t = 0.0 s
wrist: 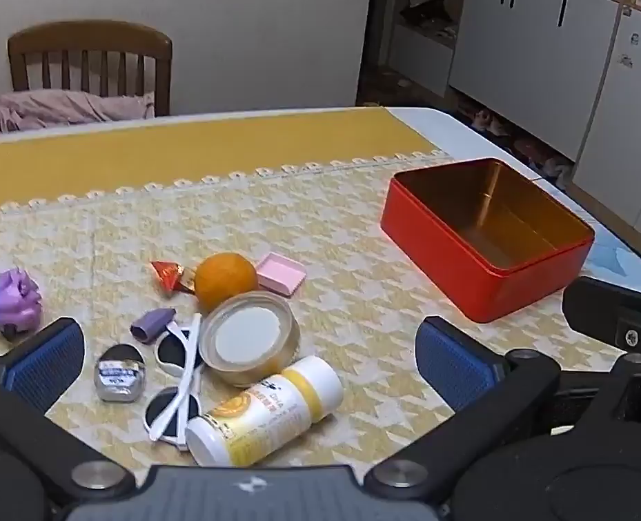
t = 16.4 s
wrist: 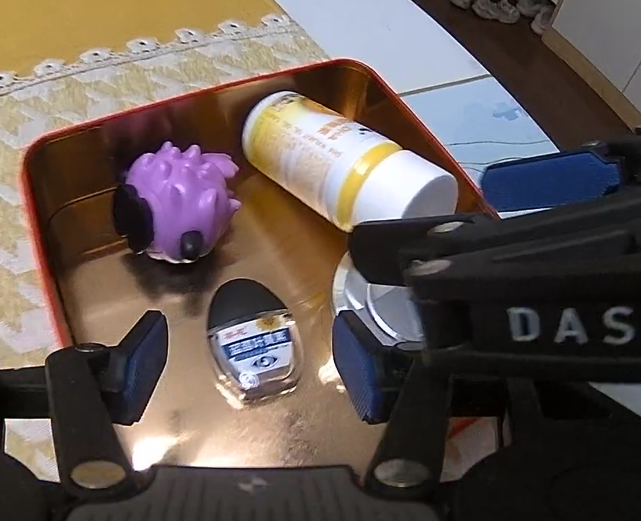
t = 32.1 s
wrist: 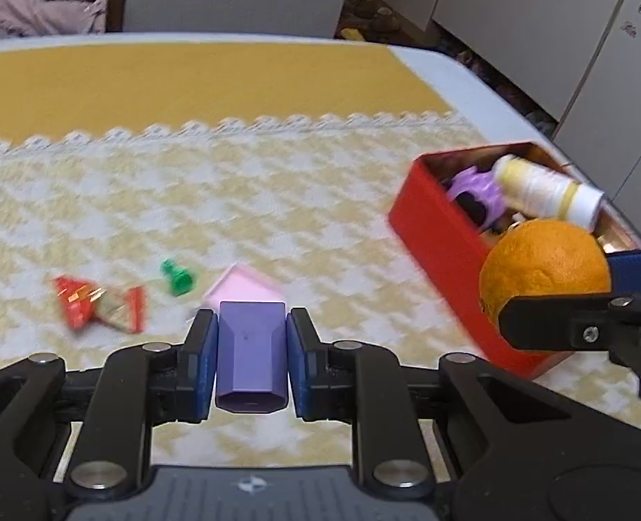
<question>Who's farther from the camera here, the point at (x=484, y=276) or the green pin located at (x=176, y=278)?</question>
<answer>It's the green pin located at (x=176, y=278).</answer>
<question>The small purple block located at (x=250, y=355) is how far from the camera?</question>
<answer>Looks like 12.9 cm.</answer>
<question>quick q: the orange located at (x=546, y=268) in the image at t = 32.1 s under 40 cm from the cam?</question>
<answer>Yes.</answer>
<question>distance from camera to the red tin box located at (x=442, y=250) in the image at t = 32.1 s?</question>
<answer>37.6 cm or so.</answer>
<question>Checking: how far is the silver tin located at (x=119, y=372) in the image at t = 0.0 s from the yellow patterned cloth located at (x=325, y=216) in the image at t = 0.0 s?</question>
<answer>Somewhere around 30.9 cm.</answer>
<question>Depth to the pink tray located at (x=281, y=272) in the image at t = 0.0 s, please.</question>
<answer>Close to 49.6 cm.</answer>
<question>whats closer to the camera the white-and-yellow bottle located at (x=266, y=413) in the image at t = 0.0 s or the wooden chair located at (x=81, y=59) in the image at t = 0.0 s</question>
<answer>Going with the white-and-yellow bottle.</answer>
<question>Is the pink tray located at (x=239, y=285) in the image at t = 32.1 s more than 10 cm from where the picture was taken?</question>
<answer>Yes.</answer>
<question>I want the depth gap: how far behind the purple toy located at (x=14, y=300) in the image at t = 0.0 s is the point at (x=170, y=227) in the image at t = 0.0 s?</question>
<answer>Roughly 17.5 cm farther from the camera.</answer>
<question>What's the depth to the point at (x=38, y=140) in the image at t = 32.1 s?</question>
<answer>The depth is 37.3 cm.</answer>
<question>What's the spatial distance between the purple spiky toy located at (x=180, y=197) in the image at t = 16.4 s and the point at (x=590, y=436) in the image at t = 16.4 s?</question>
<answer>Around 18.2 cm.</answer>
